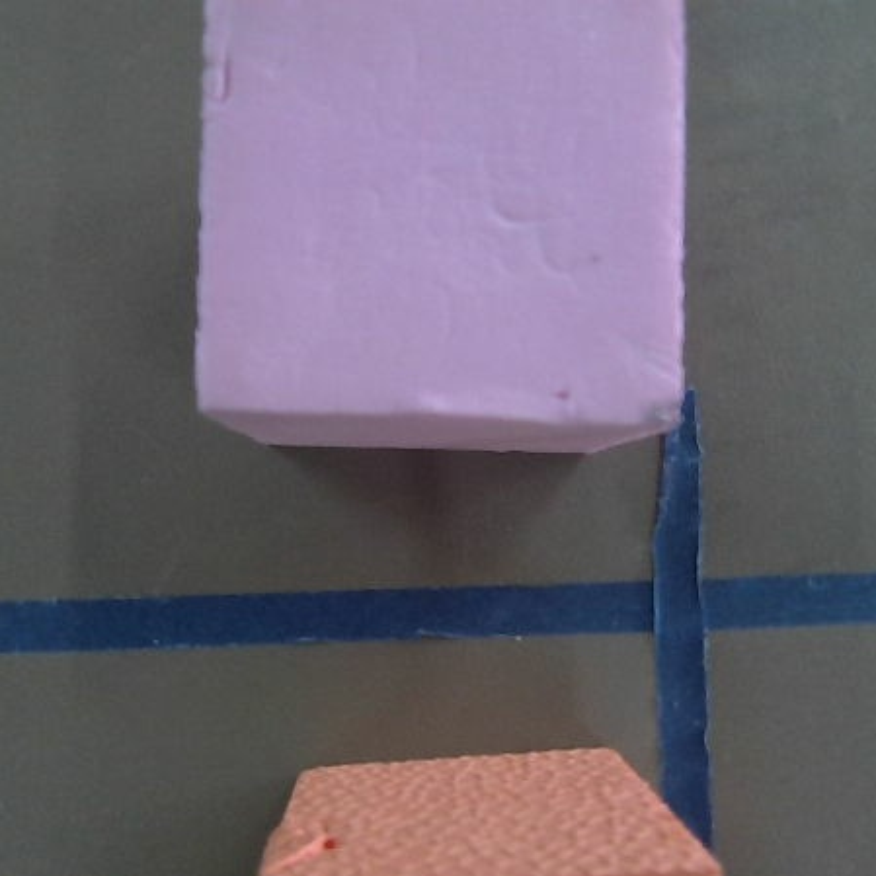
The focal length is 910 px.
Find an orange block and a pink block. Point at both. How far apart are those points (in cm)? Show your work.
Orange block: pixel (553, 843), depth: about 12.5 cm
Pink block: pixel (441, 180), depth: about 11.6 cm
Difference across the image: about 9.0 cm
Depth difference = 12.5 - 11.6 = 0.9 cm
Distance = sqrt(difference across the image^2 + depth difference^2) = sqrt(9.0^2 + 0.9^2) = 9.0 cm
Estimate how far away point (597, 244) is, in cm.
11.6
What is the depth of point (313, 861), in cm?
12.4
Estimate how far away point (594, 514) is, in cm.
17.4
